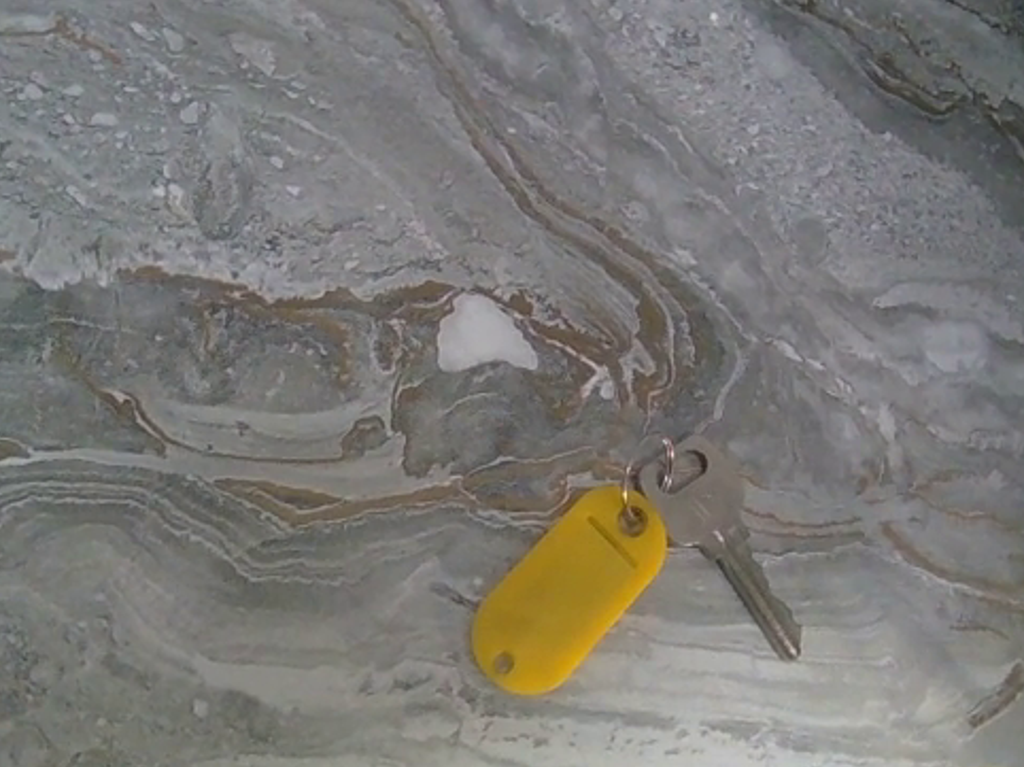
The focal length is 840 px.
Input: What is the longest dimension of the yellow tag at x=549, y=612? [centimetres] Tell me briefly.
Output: Probably 4.9cm.
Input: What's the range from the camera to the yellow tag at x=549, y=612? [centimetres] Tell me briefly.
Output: I'd estimate 16.2cm.
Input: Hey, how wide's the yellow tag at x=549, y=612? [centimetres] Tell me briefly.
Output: It's about 2.2cm across.
